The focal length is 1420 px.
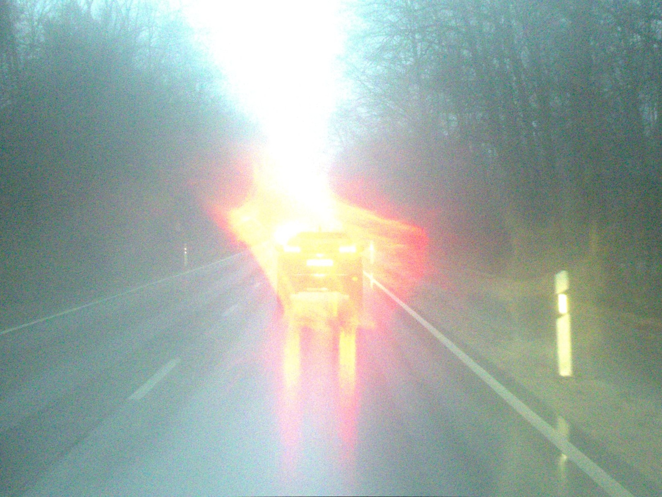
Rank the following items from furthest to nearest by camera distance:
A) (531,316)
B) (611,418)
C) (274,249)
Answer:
(274,249), (531,316), (611,418)

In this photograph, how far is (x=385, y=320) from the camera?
91.3ft

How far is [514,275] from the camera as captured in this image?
14537mm

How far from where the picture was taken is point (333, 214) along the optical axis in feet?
91.0

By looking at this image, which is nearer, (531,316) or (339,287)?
(531,316)

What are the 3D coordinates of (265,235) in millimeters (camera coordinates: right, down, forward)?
(-1267, -249, 27514)

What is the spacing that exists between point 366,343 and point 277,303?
1906mm

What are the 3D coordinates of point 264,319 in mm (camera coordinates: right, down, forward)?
(-1302, 1373, 27635)

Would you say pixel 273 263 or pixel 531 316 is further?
pixel 273 263

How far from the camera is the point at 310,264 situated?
27.6 meters

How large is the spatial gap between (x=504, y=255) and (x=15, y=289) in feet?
113

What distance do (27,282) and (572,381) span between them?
115ft

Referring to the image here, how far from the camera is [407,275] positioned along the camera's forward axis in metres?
27.7

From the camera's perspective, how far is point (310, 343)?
27585mm

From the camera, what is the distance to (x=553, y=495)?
47.2 ft

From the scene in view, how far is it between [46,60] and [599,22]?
661 inches

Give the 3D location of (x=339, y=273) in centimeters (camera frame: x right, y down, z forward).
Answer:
(17, 49, 2766)

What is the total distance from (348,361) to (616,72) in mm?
14719

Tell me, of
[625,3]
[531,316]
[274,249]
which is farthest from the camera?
[625,3]

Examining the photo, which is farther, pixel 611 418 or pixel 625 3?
pixel 625 3

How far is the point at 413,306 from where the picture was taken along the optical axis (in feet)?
91.8

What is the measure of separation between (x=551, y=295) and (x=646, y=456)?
15.8ft

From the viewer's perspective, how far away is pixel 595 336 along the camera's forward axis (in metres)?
14.4
